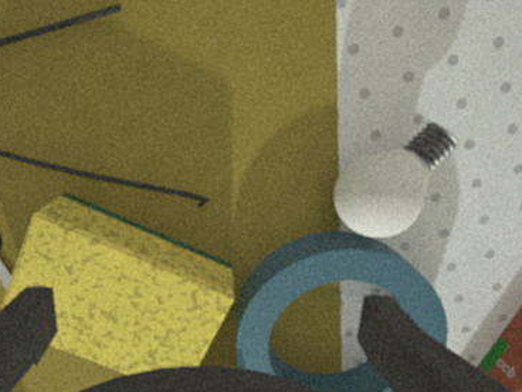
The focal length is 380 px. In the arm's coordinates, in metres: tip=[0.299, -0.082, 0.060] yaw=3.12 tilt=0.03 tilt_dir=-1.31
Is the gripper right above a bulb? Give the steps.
Bulb: pixel (392, 183)
Where the gripper would land: (212, 234)
Gap right in the picture ≈ 0.075 m
Gap up in the picture ≈ 0.040 m
Picture right, in the arm's axes = (cos(yaw), sin(yaw)) = (cos(3.12), sin(3.12)) = (-1.000, 0.022)
Picture up, in the arm's axes = (-sin(yaw), cos(yaw)) = (-0.022, -1.000)
Move = gap right × picture right + gap up × picture up = 0.075 × (-1.000, 0.022) + 0.040 × (-0.022, -1.000) = (-0.076, -0.038) m
Target = tip + move = (0.299, -0.082) + (-0.076, -0.038) = (0.223, -0.120) m
Length of the move = √((-0.076)² + (-0.038)²) = 0.085 m
Lined up (within 0.02 m)? 0.085 ≥ 0.02, so no
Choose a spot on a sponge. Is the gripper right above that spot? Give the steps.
Sponge: pixel (122, 287)
Where the gripper would land: (212, 234)
Gap right in the picture ≈ -0.041 m
Gap up in the picture ≈ -0.013 m
Picture right, in the arm's axes = (cos(yaw), sin(yaw)) = (cos(3.12), sin(3.12)) = (-1.000, 0.022)
Picture up, in the arm's axes = (-sin(yaw), cos(yaw)) = (-0.022, -1.000)
Move = gap right × picture right + gap up × picture up = -0.041 × (-1.000, 0.022) + (-0.013) × (-0.022, -1.000) = (0.041, 0.012) m
Target = tip + move = (0.299, -0.082) + (0.041, 0.012) = (0.340, -0.070) m
Length of the move = √(0.041² + 0.012²) = 0.043 m
Lined up (within 0.02 m)? 0.043 ≥ 0.02, so no
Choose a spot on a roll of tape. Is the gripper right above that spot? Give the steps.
Roll of tape: pixel (319, 267)
Where the gripper would land: (212, 234)
Gap right in the picture ≈ 0.053 m
Gap up in the picture ≈ -0.006 m
Picture right, in the arm's axes = (cos(yaw), sin(yaw)) = (cos(3.12), sin(3.12)) = (-1.000, 0.022)
Picture up, in the arm's axes = (-sin(yaw), cos(yaw)) = (-0.022, -1.000)
Move = gap right × picture right + gap up × picture up = 0.053 × (-1.000, 0.022) + (-0.006) × (-0.022, -1.000) = (-0.053, 0.007) m
Target = tip + move = (0.299, -0.082) + (-0.053, 0.007) = (0.246, -0.075) m
Length of the move = √((-0.053)² + 0.007²) = 0.053 m
Lined up (within 0.02 m)? 0.053 ≥ 0.02, so no
